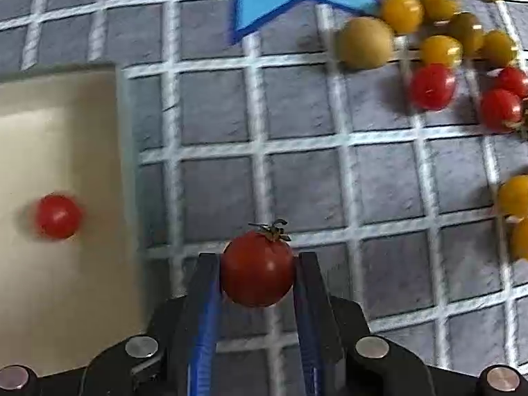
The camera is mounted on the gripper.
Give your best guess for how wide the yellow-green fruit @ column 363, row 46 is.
The real width of the yellow-green fruit @ column 363, row 46 is roughly 26 mm.

